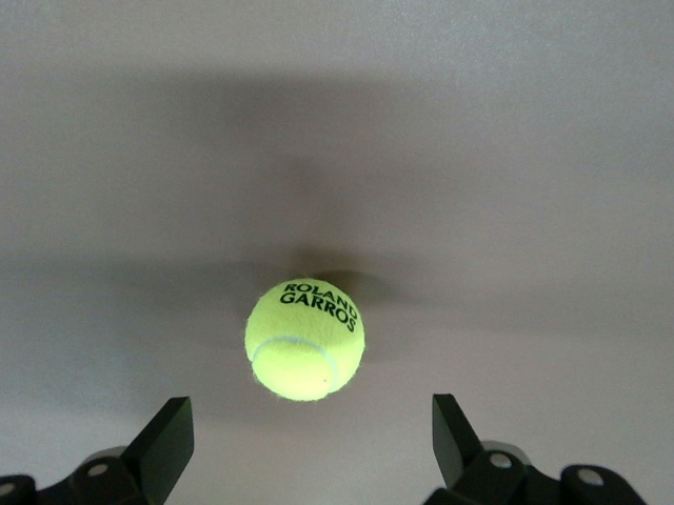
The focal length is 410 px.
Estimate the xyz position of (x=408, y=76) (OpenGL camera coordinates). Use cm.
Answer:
(3.4, 8.8, -20.0)

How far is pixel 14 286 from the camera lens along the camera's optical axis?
0.271 metres

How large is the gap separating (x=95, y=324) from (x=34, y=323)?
46mm

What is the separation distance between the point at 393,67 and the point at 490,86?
0.159 feet

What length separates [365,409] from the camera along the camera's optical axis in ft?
0.969

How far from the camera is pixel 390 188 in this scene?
22.4cm

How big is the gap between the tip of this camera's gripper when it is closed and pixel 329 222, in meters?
0.106

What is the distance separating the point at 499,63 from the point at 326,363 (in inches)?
6.65

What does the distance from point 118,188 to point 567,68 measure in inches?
9.71

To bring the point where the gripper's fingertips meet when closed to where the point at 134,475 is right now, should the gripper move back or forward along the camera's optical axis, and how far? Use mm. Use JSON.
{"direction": "back", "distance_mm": 53}

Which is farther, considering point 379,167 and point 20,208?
point 20,208

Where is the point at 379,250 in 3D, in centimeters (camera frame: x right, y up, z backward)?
(2.4, 0.2, -24.1)

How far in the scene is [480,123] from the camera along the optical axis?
206mm

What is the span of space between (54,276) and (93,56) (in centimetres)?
14.4

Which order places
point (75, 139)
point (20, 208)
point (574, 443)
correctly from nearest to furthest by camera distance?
1. point (75, 139)
2. point (20, 208)
3. point (574, 443)

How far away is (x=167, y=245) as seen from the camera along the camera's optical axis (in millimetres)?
249

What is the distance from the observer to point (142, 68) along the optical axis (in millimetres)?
207

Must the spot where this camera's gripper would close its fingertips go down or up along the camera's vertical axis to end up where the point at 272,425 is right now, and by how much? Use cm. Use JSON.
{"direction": "down", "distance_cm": 7.1}

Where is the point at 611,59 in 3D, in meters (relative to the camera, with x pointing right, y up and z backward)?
(0.128, 0.092, -0.190)

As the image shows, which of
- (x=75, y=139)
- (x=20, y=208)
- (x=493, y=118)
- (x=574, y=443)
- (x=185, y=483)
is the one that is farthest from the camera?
(x=185, y=483)

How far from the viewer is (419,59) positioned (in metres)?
0.196

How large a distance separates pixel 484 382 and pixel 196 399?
0.686 ft

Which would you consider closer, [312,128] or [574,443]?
[312,128]

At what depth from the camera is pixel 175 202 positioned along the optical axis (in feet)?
0.777

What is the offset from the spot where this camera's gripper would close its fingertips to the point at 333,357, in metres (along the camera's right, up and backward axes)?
(0.008, 0.008, -0.042)

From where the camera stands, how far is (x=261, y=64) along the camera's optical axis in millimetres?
202
